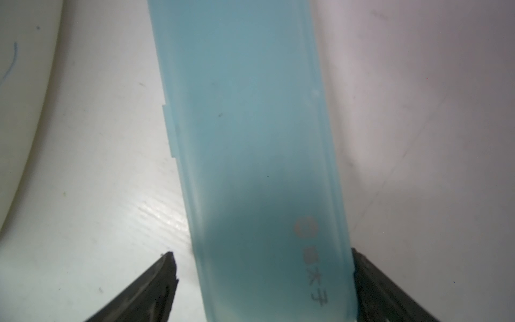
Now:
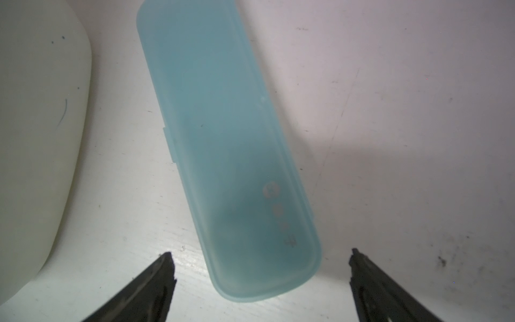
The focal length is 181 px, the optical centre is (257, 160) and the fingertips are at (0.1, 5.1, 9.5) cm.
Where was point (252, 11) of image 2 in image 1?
out of view
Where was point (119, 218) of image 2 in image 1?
[88, 215]
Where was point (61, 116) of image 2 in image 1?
[7, 67]
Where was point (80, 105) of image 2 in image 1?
[42, 54]
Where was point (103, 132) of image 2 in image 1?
[75, 98]
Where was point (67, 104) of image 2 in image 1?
[18, 51]
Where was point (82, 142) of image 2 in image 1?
[46, 105]
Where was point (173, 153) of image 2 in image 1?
[173, 144]
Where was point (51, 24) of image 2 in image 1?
out of view
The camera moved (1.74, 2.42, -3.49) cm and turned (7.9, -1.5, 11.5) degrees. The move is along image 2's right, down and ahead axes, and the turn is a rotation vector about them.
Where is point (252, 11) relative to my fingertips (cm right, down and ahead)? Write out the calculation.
Match in image 1: out of view, so can't triangulate
Estimated depth ≈ 13.8 cm
Right of the camera ≈ -0.4 cm
Down from the camera ≈ -10.6 cm
Offset = (right, down, depth) − fingertips = (-0.4, -10.6, 13.8) − (0.1, 5.1, 9.5) = (-0.5, -15.7, 4.3) cm
Between the fingers? no
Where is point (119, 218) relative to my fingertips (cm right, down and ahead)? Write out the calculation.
Match in image 1: (88, 215)
Lens distortion: small
Corrected for the turn = (88, 215) rotated by (-7.9, 1.5, -11.5) degrees = (103, 276)
Parallax in y = 276 − 218 = 58 px
Pixels from centre = 276 − 160 = 116 px
Depth = (focal length × move down − pixels from centre × move ahead) / parallax = (181 × 2.42 − 116 × (-3.49)) / 58 = (438.02 − (-404.84)) / 58 = 842.86 / 58 = 14.5 cm
Right of the camera ≈ -11.2 cm
Down from the camera ≈ 4.4 cm
Offset = (right, down, depth) − fingertips = (-11.2, 4.4, 14.5) − (0.1, 5.1, 9.5) = (-11.3, -0.7, 5.0) cm
Between the fingers? no
